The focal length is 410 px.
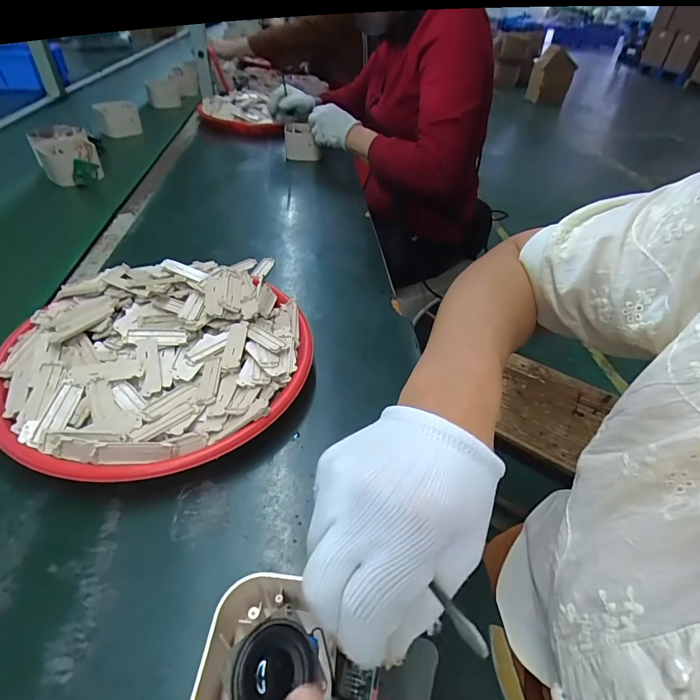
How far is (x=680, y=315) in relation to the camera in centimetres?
23.7

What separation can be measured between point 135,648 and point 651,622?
28.9 cm

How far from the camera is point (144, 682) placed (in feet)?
0.799

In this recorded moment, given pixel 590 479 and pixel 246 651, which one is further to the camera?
pixel 590 479

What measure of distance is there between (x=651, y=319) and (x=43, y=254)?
86.0cm

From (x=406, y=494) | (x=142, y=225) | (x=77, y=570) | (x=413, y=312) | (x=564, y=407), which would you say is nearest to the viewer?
(x=406, y=494)

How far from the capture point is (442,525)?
0.574 feet

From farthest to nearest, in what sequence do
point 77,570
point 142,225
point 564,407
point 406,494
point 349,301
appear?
1. point 564,407
2. point 142,225
3. point 349,301
4. point 77,570
5. point 406,494

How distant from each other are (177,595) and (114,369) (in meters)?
0.200

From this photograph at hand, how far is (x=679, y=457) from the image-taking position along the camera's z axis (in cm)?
20.3

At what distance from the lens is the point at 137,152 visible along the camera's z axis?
3.293 feet

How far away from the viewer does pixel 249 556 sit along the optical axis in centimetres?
29.8

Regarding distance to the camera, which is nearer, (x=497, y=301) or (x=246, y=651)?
(x=246, y=651)

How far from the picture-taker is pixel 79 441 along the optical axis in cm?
31.8

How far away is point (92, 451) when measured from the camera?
31.4cm

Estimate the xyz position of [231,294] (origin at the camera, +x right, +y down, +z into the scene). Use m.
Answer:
(-0.129, -0.061, 0.443)

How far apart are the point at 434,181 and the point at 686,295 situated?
2.537 feet

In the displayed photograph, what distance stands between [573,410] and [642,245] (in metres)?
0.545

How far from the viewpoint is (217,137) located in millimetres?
1069

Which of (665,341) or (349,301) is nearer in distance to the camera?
(665,341)

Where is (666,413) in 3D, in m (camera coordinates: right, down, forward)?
(0.170, 0.034, 0.219)

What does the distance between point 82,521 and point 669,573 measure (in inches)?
14.75

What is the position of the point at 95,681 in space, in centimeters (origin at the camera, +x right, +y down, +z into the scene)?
(-15.1, 19.7, 24.1)
